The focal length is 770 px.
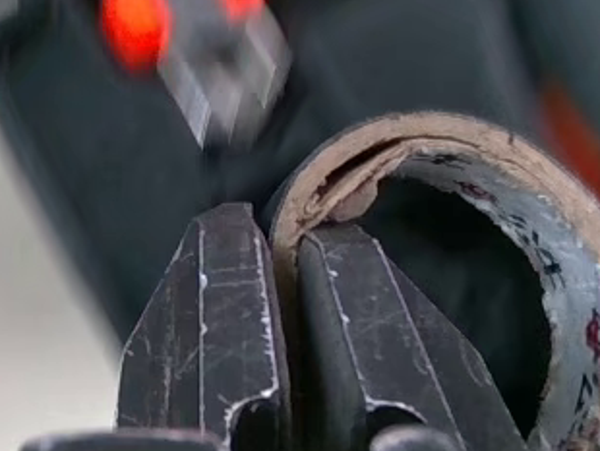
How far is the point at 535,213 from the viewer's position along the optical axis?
0.102 m

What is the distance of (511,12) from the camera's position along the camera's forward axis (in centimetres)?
12.9

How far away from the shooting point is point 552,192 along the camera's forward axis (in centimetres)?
9.9

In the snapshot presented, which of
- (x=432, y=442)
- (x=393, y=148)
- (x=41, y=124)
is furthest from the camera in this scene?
(x=41, y=124)

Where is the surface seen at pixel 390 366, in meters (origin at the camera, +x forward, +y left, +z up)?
(0.068, -0.008, -0.012)

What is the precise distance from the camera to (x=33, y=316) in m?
0.135

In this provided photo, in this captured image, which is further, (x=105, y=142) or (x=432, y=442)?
(x=105, y=142)

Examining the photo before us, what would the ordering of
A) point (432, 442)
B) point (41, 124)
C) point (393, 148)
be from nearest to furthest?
point (432, 442), point (393, 148), point (41, 124)

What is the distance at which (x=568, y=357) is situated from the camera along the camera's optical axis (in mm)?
109

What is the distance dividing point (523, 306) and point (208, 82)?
60mm

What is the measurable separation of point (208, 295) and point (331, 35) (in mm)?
64

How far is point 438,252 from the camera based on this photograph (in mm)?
119

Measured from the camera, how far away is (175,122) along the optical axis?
4.75 inches

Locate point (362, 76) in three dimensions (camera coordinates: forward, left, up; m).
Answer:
(0.123, -0.010, 0.024)

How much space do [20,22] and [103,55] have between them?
1.5 centimetres

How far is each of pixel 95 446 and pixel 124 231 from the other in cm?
6.5

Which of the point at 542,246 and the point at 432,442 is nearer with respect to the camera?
the point at 432,442

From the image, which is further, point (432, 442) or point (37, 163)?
point (37, 163)

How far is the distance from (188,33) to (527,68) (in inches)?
2.17

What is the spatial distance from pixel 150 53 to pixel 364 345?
0.073 metres

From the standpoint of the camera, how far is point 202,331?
0.070m

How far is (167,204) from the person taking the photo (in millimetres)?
117

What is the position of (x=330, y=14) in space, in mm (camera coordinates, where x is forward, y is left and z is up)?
(126, -5, 35)
